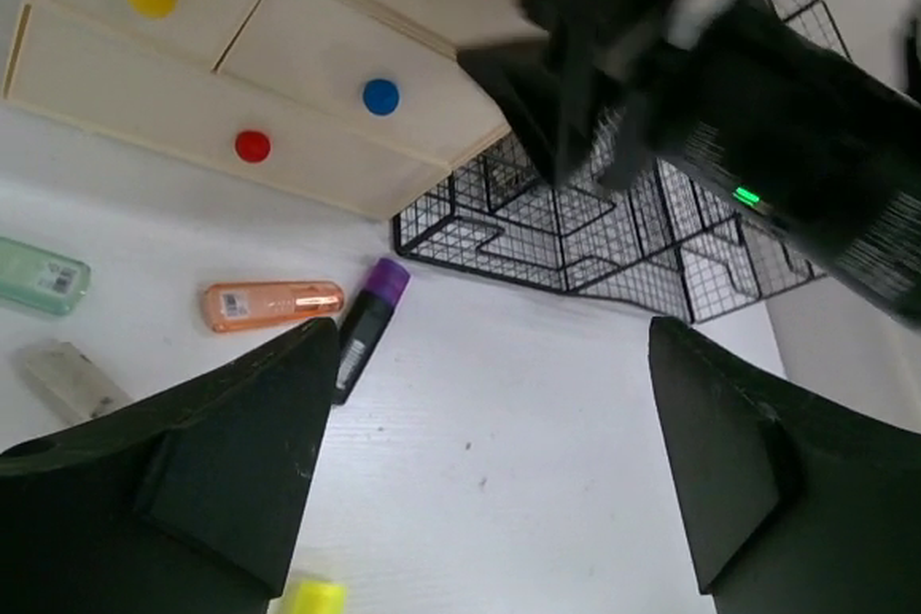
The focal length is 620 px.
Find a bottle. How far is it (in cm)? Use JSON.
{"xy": [234, 307], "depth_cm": 34.2}
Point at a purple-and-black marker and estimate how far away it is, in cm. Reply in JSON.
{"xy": [369, 315], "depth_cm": 39.9}
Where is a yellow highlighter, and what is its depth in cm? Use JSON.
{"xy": [315, 610], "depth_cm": 31.0}
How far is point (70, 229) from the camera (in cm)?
31.2
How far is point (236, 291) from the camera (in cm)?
34.5
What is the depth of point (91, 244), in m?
0.315
